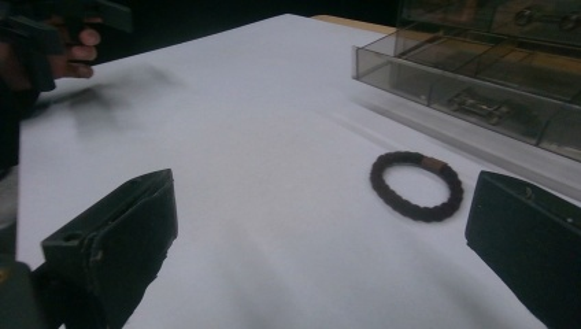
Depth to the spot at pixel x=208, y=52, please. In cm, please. 49.0
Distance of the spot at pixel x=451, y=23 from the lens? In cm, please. 24.7
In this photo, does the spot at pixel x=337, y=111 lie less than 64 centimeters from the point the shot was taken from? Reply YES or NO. YES
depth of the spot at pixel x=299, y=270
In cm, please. 16.4
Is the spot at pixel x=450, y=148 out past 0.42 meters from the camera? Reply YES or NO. NO
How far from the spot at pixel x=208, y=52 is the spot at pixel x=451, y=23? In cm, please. 36.9
